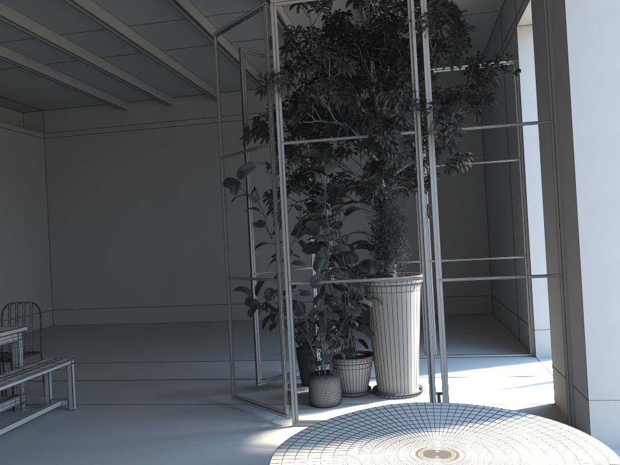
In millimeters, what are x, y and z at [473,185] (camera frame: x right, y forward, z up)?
(2868, 9896, 827)

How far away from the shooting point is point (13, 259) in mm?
10352

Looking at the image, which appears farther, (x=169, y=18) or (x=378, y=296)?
(x=169, y=18)

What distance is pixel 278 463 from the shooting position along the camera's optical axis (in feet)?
9.29

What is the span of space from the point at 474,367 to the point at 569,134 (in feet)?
10.1

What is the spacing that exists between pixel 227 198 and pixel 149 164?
171 cm

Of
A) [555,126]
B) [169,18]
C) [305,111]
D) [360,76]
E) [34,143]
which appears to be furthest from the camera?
[34,143]

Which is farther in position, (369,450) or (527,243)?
(527,243)

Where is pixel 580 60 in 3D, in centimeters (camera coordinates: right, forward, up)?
(180, 376, 114)

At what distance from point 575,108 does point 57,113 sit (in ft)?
33.9

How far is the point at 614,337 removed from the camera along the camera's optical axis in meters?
3.72

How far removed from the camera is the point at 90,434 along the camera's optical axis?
4.59 meters

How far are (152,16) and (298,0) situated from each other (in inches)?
127

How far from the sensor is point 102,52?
8.20 meters

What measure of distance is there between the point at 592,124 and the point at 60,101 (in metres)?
9.83

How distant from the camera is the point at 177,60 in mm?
8740

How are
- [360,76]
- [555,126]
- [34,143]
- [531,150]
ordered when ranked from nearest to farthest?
[555,126]
[360,76]
[531,150]
[34,143]

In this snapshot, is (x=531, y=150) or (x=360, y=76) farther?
(x=531, y=150)

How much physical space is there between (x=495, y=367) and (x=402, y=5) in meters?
3.85

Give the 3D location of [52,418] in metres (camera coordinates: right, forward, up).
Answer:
(-2.30, 5.08, -1.66)

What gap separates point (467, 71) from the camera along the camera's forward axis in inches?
192

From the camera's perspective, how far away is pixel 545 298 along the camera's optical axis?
6.36 m

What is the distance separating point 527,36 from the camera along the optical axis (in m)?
6.39
